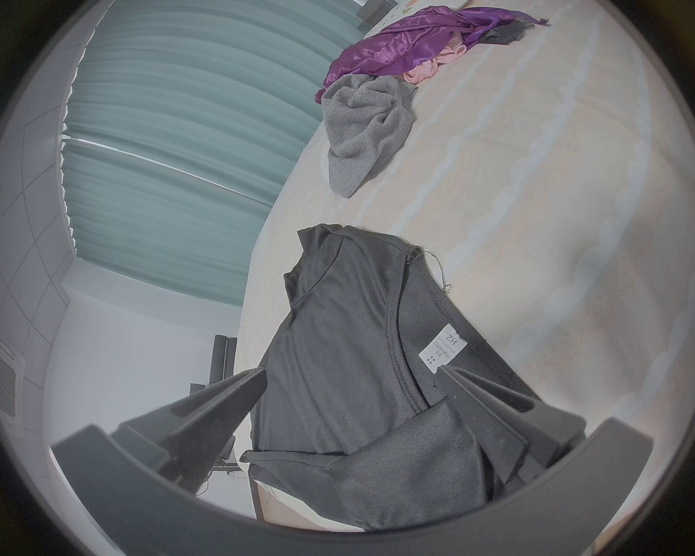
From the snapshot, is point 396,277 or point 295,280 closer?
point 396,277

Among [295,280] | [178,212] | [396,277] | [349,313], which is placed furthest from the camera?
[178,212]

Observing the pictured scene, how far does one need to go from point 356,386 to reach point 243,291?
2492mm

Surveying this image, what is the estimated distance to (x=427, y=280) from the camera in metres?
0.141

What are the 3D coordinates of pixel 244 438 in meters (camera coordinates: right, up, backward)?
(-0.357, -0.555, -0.472)

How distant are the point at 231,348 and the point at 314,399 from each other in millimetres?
2394

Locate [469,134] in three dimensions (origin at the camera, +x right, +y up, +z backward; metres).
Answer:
(0.124, 0.145, -0.139)

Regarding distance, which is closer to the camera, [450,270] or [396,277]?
[450,270]

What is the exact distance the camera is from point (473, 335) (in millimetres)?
106

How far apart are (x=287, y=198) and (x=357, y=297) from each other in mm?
804

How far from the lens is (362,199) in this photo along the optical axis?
10.47 inches

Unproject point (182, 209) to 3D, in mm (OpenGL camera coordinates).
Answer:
(-1470, 610, -1272)

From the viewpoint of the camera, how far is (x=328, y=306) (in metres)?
0.250

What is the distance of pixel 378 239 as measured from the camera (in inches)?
7.82

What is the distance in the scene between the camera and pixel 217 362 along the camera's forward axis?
71.31 inches

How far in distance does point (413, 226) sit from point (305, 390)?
0.247 metres

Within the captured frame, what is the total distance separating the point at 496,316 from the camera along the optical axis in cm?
10.1

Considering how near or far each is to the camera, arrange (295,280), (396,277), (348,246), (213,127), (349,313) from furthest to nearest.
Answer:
(213,127) → (295,280) → (348,246) → (349,313) → (396,277)

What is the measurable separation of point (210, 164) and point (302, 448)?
1720mm

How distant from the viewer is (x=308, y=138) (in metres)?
1.148

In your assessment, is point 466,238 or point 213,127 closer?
point 466,238

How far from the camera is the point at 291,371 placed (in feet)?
0.933

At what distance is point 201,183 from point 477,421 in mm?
1859
